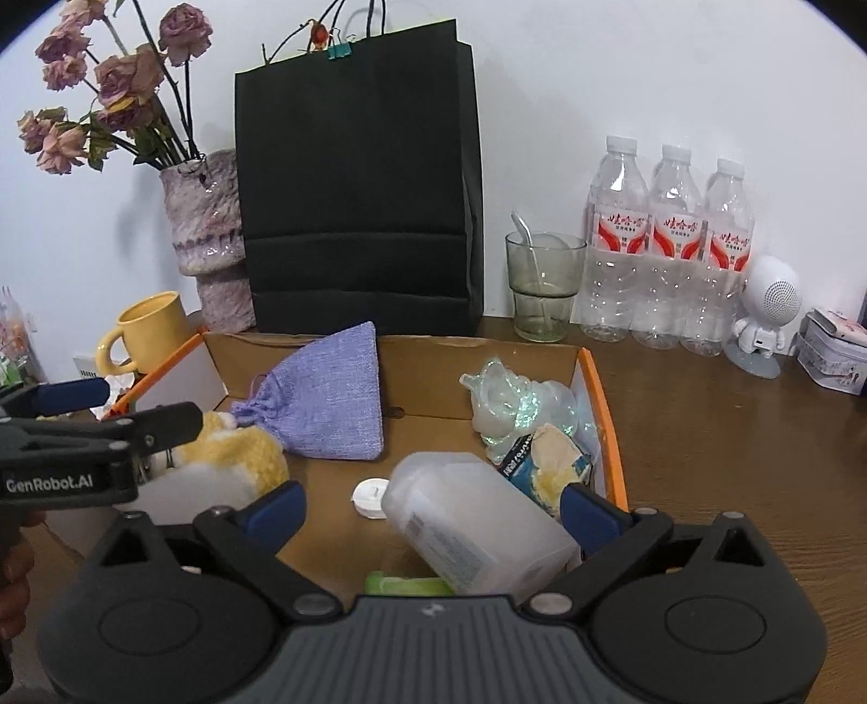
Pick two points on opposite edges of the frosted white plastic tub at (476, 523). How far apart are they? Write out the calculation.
Physical size ≈ 5.7 cm
Edges: (433, 570), (515, 486)
Size in pixels = √((515 − 433)² + (570 − 486)²) = 117 px
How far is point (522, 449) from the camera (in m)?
0.23
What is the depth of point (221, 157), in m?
0.37
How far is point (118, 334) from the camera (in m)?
0.38
